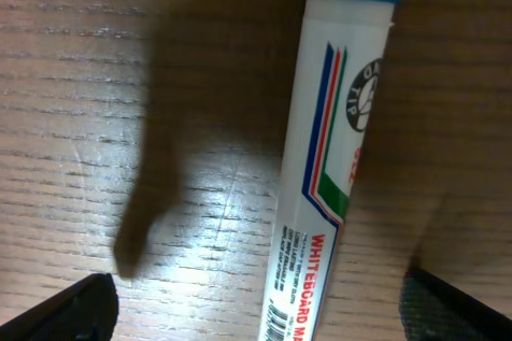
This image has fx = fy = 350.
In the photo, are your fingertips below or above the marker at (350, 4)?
below
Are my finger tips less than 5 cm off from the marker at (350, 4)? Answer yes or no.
no
